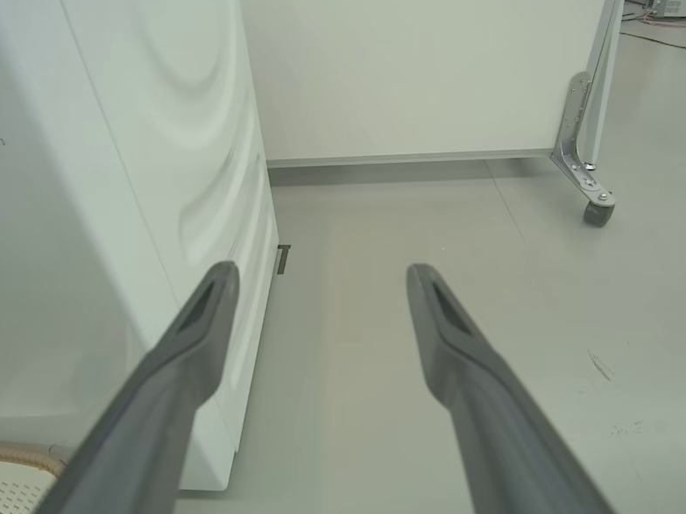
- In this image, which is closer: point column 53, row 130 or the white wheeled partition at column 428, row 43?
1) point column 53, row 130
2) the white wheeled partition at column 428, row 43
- 1
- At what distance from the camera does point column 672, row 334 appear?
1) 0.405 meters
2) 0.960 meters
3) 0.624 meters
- 3
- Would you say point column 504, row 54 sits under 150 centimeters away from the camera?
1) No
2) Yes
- 2
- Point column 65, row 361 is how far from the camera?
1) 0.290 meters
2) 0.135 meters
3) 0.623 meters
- 1
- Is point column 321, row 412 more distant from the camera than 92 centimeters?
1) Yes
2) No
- 2
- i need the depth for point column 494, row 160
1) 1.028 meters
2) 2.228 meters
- 1
